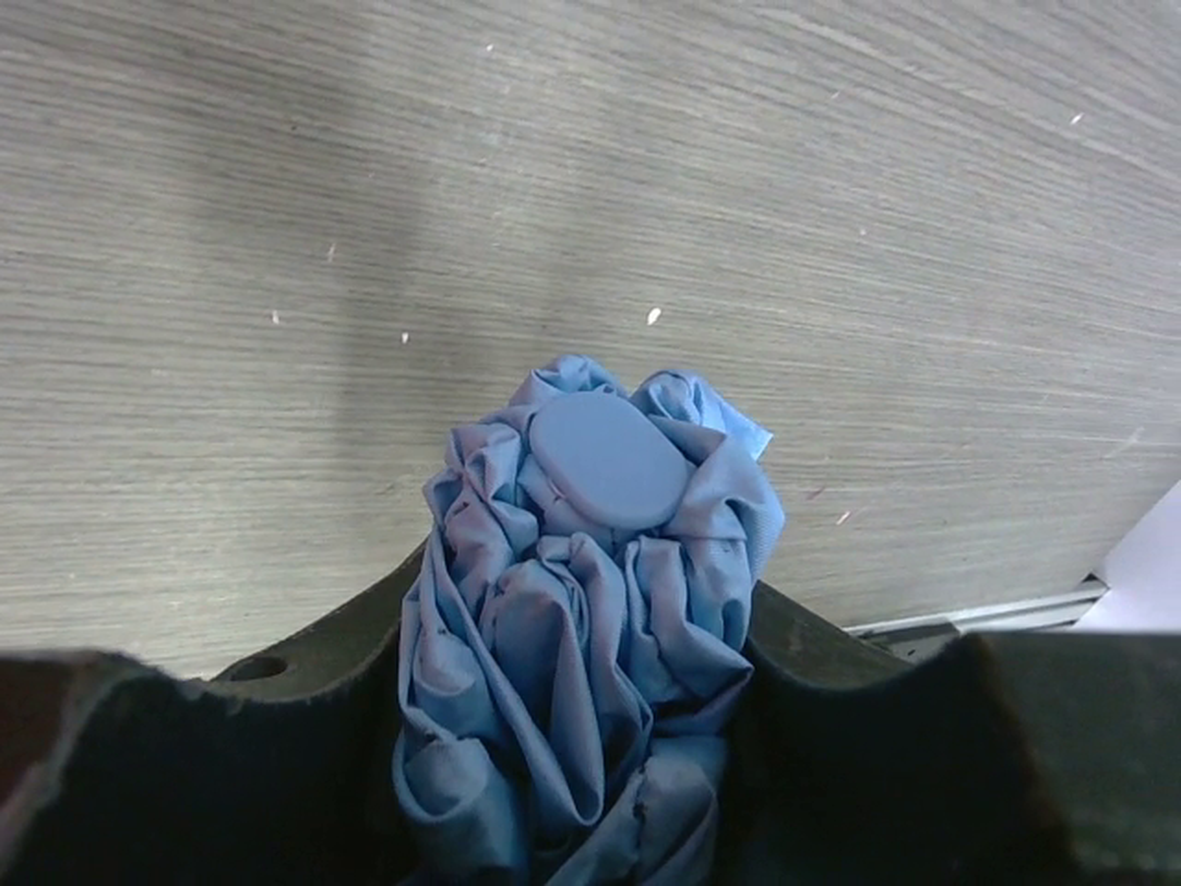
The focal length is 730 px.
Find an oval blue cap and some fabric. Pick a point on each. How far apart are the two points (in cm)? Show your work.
Oval blue cap: pixel (604, 456), depth ≈ 9.1 cm
Fabric: pixel (576, 672), depth ≈ 7.9 cm
Offset across the image ≈ 2.4 cm
Depth offset = 9.1 − 7.9 = 1.2 cm
Total distance = √(offset across the image² + depth offset²) = √(2.4² + 1.2²) = 2.7 cm
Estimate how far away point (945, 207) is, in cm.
25.9
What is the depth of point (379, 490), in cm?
23.5
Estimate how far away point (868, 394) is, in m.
0.309
